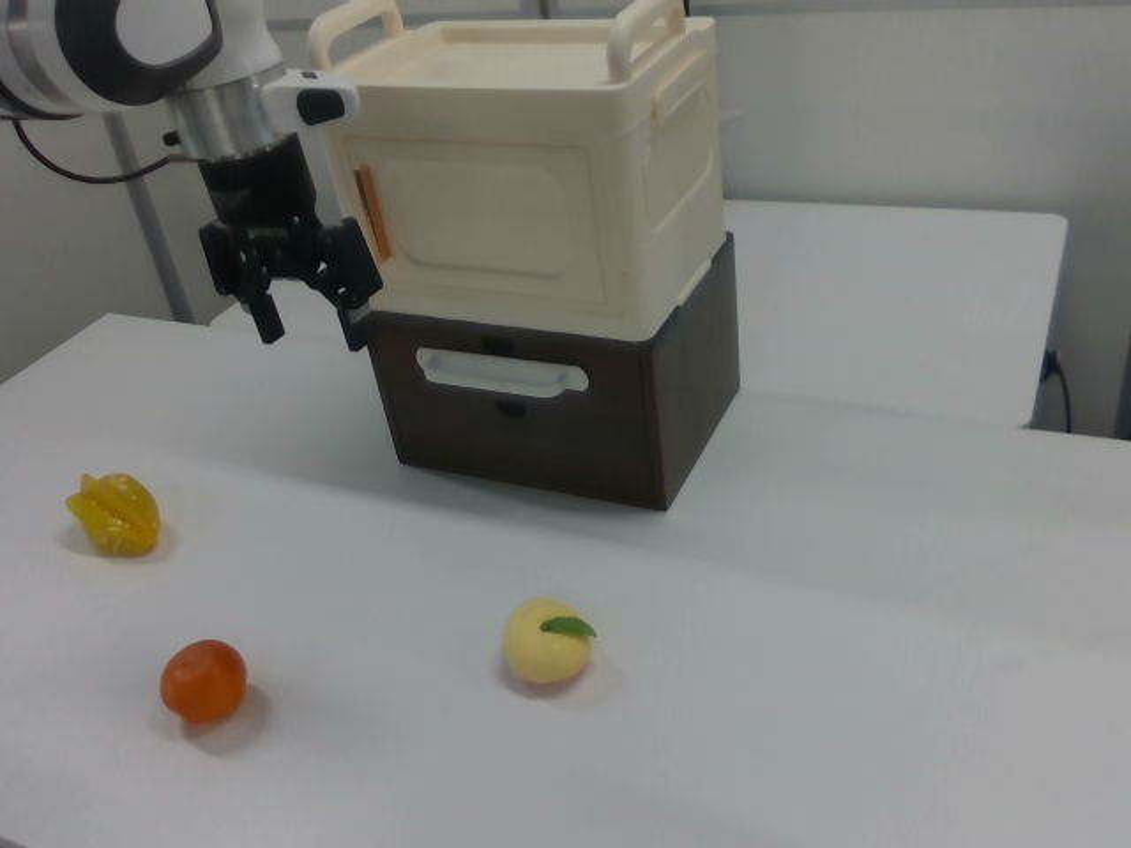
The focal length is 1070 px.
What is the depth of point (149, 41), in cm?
64.4
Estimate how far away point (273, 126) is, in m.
0.75
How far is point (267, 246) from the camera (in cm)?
81.8
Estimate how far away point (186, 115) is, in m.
0.74
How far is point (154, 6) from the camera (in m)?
0.64
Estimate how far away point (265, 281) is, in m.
0.87
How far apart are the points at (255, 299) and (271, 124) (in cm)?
16.8
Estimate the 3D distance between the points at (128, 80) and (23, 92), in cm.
7.6
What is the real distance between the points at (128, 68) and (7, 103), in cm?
10.7
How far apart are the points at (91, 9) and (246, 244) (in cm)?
23.3
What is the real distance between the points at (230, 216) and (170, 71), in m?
0.14
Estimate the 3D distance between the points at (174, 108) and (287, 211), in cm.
10.1
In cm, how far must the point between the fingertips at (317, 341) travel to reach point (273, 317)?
4.7
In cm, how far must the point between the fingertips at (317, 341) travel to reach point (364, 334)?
5.5
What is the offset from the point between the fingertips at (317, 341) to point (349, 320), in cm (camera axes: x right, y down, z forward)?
3.4, -1.3, -4.2
